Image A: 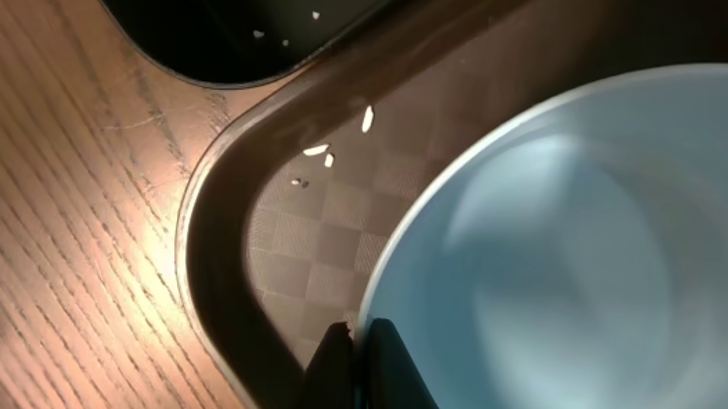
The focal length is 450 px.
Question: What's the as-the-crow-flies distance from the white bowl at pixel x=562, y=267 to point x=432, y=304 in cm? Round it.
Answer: Close to 4 cm.

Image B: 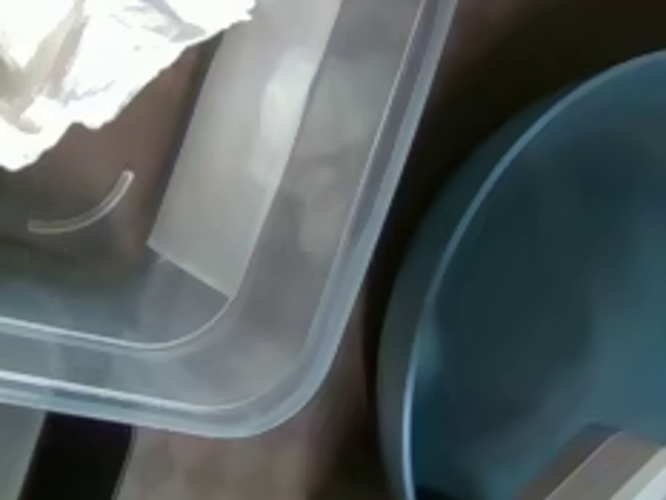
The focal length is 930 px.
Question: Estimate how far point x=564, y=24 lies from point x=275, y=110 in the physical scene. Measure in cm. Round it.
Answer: I'd say 14 cm.

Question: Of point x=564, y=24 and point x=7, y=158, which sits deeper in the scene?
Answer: Probably point x=564, y=24.

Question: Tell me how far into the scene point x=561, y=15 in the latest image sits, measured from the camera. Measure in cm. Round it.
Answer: About 31 cm from the camera.

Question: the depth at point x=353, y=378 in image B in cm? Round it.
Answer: I'd estimate 30 cm.

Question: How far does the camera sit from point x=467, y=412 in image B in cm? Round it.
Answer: Roughly 32 cm from the viewpoint.

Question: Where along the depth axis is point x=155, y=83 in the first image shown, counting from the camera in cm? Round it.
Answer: Around 13 cm.

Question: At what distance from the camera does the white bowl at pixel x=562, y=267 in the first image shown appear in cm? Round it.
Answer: 13 cm.

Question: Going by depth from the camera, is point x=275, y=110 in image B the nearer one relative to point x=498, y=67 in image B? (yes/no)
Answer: Yes

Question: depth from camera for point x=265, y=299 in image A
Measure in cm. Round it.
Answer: It's about 14 cm away.

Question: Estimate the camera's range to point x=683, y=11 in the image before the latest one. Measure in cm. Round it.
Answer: I'd estimate 12 cm.

